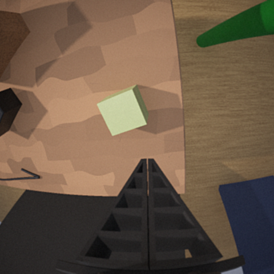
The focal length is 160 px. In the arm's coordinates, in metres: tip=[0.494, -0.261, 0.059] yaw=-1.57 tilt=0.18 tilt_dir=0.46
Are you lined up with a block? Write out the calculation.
Block: at (124, 110)
Spot straight below the gripper: (152, 122)
Gap right in the picture ≈ -0.027 m
Gap up in the picture ≈ 0.026 m
Picture right, in the arm's axes = (cos(yaw), sin(yaw)) = (cos(-1.57), sin(-1.57)) = (0.001, -1.000)
Picture up, in the arm's axes = (-sin(yaw), cos(yaw)) = (1.000, 0.001)
Move = gap right × picture right + gap up × picture up = -0.027 × (0.001, -1.000) + 0.026 × (1.000, 0.001) = (0.026, 0.027) m
New position = tip + move = (0.494, -0.261) + (0.026, 0.027) = (0.520, -0.234) m
Distance to move = √(0.026² + 0.027²) = 0.037 m
Lined up (within 0.02 m)? 0.037 ≥ 0.02, so no
